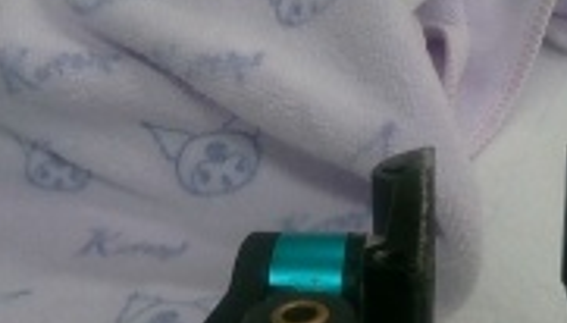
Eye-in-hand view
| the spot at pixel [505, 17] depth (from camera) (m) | 0.20 |
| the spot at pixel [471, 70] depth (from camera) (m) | 0.20 |
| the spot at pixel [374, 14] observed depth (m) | 0.16 |
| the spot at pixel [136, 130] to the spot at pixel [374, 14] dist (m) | 0.07 |
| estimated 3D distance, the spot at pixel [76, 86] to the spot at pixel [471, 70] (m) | 0.11 |
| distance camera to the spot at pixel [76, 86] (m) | 0.18 |
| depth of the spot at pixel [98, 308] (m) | 0.16 |
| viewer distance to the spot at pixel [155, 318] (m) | 0.16 |
